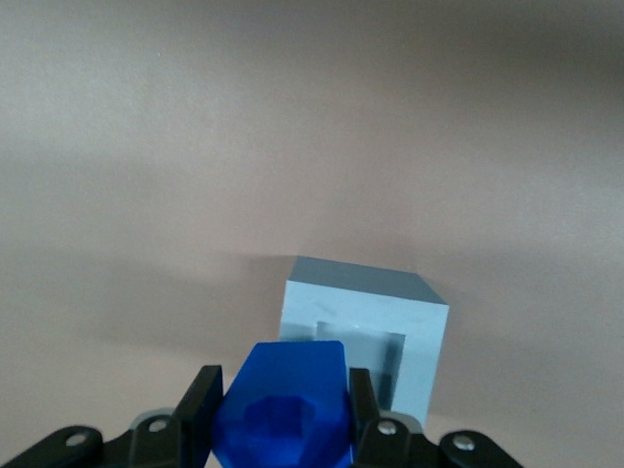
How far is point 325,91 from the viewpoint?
0.293m

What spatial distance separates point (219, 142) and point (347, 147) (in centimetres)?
8.9

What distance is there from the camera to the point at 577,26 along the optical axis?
0.937 feet

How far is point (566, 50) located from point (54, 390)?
0.446m

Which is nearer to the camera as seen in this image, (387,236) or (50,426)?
(387,236)

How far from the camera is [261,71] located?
0.291 meters

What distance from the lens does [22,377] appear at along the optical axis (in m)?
0.320

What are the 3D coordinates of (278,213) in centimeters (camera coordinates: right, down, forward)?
(-2.3, -1.5, 30.3)

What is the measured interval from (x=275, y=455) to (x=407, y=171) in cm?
21.6

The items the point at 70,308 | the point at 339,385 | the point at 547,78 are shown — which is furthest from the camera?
the point at 70,308

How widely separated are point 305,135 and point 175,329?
6.71 inches

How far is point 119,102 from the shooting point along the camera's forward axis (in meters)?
0.295

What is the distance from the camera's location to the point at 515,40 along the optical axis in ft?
0.942

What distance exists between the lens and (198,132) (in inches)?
11.70

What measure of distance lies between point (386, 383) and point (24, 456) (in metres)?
0.192

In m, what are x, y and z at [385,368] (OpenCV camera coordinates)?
(0.043, 0.078, 0.246)

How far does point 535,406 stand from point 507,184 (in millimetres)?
171

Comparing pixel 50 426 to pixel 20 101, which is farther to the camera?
pixel 50 426

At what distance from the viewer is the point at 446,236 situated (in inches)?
11.95

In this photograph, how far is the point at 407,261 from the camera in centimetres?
30.6

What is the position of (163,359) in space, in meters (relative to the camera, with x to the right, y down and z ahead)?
(-0.111, 0.094, 0.317)

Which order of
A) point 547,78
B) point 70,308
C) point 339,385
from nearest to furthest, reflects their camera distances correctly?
point 339,385, point 547,78, point 70,308

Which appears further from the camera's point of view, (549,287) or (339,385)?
(549,287)
